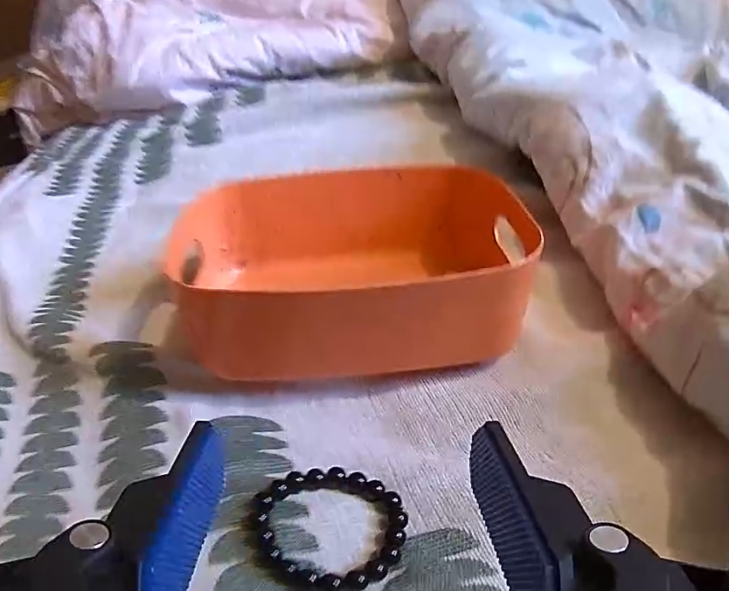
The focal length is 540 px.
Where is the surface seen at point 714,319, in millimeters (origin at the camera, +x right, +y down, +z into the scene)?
(172, 12, 226)

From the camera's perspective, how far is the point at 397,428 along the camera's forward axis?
0.270 m

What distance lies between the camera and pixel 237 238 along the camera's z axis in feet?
1.202

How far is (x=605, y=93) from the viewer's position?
0.388 m

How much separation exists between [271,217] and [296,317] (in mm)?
138

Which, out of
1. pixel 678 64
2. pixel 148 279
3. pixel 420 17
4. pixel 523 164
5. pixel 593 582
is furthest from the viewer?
pixel 420 17

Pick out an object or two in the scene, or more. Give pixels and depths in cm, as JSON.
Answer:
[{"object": "crumpled pale duvet", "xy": [657, 105], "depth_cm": 36.0}]

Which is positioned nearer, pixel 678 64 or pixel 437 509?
pixel 437 509

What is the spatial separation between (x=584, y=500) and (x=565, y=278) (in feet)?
0.559

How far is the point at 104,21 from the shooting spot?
2.437ft

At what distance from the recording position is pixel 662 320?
0.258 metres

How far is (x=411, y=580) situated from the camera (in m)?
0.190

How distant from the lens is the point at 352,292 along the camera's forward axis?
0.242 meters

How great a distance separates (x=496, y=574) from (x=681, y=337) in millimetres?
151

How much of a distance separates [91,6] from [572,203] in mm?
860

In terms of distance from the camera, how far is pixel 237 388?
29.7 cm

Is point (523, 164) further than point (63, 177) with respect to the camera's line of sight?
No

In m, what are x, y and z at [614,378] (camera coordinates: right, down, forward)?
(0.137, 0.045, 0.272)
